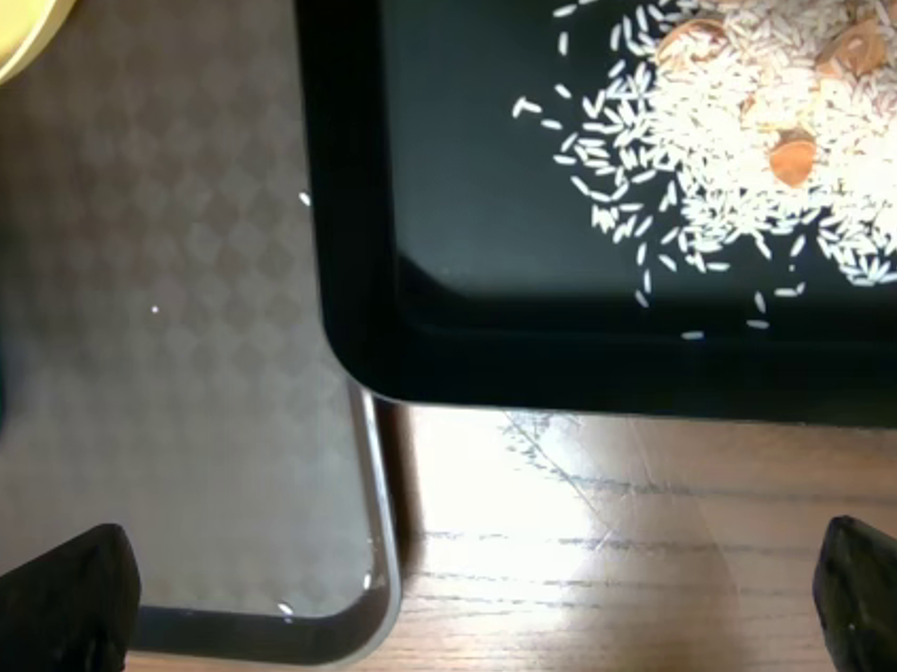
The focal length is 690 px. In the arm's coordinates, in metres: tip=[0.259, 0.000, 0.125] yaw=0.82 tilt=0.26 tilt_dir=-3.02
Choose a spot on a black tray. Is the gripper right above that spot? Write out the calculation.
Black tray: pixel (480, 310)
Going straight down, the gripper lands at: (549, 331)
Error right in the picture ≈ -0.023 m
Error up in the picture ≈ 0.006 m
Picture right, in the arm's axes = (cos(yaw), sin(yaw)) = (cos(0.82), sin(0.82)) = (0.682, 0.731)
Picture up, in the arm's axes = (-sin(yaw), cos(yaw)) = (-0.731, 0.682)
Move = error right × picture right + error up × picture up = -0.023 × (0.682, 0.731) + 0.006 × (-0.731, 0.682) = (-0.020, -0.013) m
Goal = tip + move = (0.259, 0.000) + (-0.020, -0.013) = (0.239, -0.013) m
Distance to move = √((-0.020)² + (-0.013)²) = 0.024 m
Lined up (within 0.02 m)? 0.024 ≥ 0.02, so no
